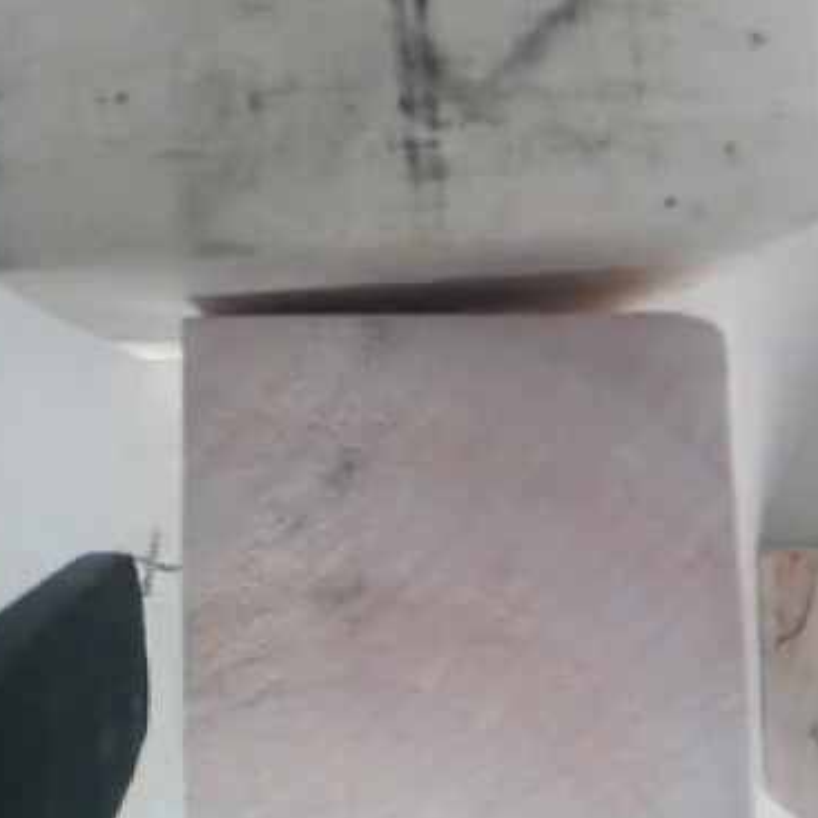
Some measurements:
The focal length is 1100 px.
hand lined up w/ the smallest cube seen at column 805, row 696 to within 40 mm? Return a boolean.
false
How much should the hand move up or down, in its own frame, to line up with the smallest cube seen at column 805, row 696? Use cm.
Shift 3.6 cm down.
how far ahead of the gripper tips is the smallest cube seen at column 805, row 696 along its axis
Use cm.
3.3 cm from the fingertips.
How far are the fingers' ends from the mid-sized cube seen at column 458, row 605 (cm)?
Looks like 1.3 cm.
